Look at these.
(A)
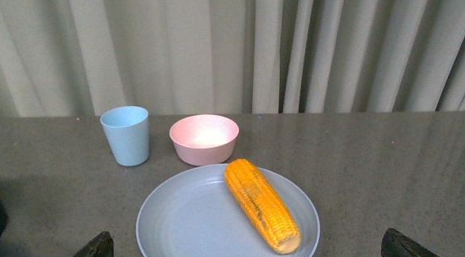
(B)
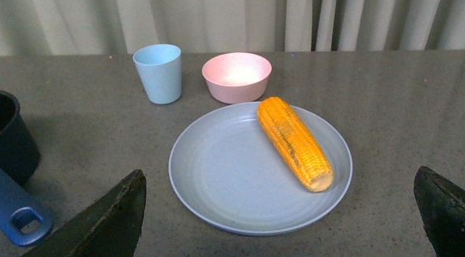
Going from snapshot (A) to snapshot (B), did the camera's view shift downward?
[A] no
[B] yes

B

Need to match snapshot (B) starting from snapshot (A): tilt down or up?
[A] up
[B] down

B

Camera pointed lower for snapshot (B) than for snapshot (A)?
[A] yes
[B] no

A

